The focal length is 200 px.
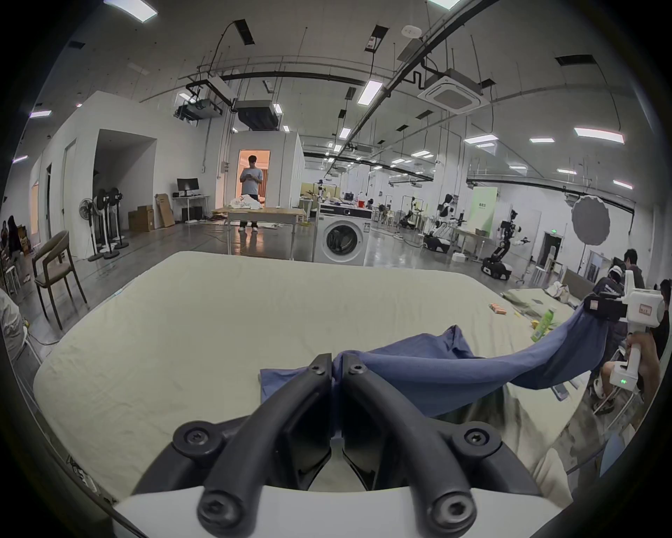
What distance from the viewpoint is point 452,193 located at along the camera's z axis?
622.2 cm

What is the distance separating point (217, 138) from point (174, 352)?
22.932ft

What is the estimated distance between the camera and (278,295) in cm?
71.7

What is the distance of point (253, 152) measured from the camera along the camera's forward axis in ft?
19.004

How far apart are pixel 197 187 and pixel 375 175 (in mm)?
6618

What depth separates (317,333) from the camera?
546mm

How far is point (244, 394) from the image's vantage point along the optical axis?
0.319m

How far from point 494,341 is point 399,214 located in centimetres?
801.3

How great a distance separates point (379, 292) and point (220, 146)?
6853 mm

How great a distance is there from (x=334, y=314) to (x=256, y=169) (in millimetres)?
4196

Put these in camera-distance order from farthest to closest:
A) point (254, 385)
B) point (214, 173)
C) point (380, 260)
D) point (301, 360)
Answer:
point (214, 173) > point (380, 260) > point (301, 360) > point (254, 385)

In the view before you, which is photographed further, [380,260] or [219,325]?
[380,260]

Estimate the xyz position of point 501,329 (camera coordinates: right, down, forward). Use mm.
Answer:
(709, 257, 632)

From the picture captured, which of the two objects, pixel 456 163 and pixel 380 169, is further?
pixel 380 169

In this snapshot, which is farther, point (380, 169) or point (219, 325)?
point (380, 169)

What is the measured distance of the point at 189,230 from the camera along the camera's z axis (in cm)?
382.4

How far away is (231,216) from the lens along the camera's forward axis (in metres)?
1.903

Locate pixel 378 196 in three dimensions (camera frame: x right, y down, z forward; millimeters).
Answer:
(1774, -3056, 7830)

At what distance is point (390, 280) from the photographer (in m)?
1.009

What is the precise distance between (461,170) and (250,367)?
27.347 ft

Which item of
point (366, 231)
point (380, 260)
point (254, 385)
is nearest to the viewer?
point (254, 385)

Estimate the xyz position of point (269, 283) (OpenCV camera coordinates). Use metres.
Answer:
(-0.277, 0.060, 0.791)

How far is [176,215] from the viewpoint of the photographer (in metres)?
4.390
